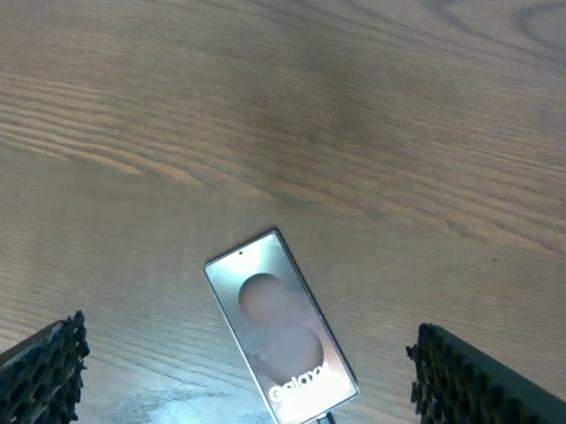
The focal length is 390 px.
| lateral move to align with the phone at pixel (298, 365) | Right by 0.037 m |
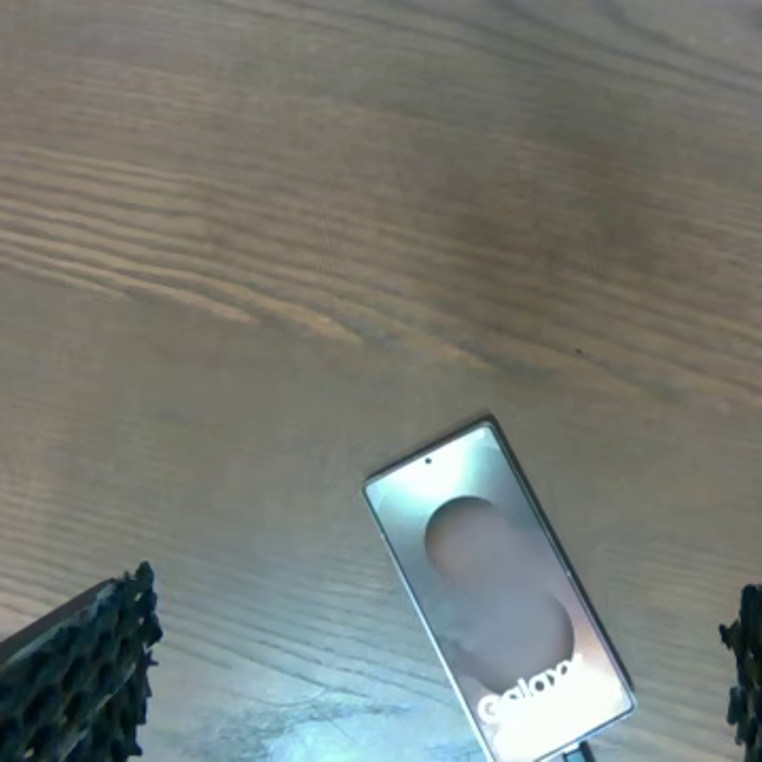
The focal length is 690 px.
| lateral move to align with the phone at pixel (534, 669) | Right by 0.039 m |
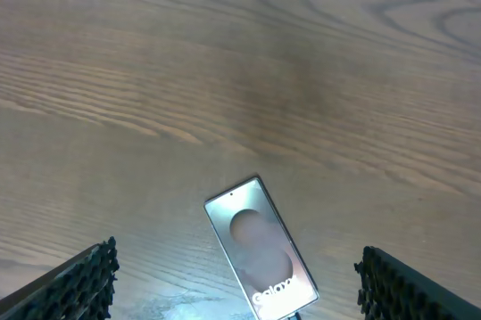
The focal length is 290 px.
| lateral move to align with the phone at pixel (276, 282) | Right by 0.039 m |
